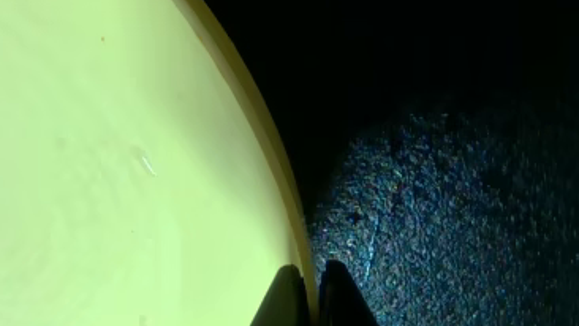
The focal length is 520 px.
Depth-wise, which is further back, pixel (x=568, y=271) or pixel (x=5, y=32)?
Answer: Pixel (x=568, y=271).
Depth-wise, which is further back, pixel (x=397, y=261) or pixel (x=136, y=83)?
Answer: Pixel (x=397, y=261).
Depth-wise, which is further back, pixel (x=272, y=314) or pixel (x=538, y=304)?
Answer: Pixel (x=538, y=304).
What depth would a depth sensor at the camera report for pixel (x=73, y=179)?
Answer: 109 mm.
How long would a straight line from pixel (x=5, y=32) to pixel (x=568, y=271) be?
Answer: 139 mm.
